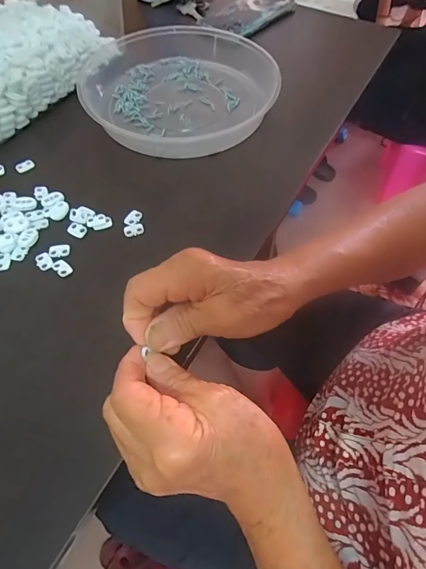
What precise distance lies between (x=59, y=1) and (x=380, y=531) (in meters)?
0.769

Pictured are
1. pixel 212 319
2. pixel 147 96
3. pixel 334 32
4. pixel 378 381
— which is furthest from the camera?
pixel 334 32

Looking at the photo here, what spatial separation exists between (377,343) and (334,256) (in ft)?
0.532

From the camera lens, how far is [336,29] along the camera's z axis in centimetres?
63.2

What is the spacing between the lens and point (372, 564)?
274 mm

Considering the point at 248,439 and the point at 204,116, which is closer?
the point at 248,439

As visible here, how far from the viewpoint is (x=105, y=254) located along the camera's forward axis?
0.357 m

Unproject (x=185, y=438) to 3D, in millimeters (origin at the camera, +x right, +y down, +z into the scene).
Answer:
(-13, 74, 178)

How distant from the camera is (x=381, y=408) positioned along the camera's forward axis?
0.990 ft

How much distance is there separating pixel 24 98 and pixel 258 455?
465 mm

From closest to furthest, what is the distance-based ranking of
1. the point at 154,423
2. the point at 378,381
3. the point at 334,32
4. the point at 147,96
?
the point at 154,423
the point at 378,381
the point at 147,96
the point at 334,32

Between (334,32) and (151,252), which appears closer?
(151,252)

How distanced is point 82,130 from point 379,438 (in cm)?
43.5

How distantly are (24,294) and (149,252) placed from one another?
11.5 centimetres

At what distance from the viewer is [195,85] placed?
19.72 inches

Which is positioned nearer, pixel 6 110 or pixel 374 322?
pixel 6 110

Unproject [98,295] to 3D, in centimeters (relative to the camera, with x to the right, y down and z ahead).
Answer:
(-10.4, 1.0, 34.6)

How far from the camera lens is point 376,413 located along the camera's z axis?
0.997 feet

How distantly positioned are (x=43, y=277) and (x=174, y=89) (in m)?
0.314

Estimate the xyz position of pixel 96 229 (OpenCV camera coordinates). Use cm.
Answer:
(-11.4, -5.4, 37.1)

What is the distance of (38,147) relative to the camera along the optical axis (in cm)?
44.5

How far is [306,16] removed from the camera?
63.0cm

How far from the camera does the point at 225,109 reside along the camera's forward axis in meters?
0.474
